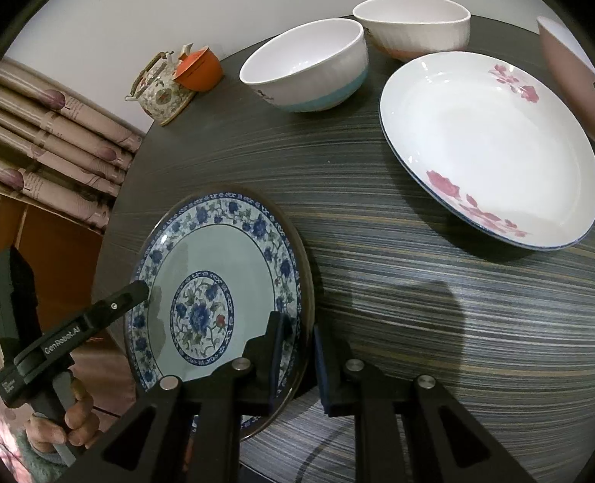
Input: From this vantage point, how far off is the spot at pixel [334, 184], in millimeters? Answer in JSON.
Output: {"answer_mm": 161}
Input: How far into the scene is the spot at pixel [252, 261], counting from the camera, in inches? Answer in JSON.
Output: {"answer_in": 6.2}
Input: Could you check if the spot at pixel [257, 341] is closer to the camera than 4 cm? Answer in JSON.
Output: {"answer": false}
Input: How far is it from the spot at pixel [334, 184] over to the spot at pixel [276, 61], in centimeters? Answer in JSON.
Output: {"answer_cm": 15.2}
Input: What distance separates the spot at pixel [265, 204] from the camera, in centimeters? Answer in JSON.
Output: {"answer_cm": 14.9}
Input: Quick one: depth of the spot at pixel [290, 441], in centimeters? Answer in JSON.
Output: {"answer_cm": 11.5}
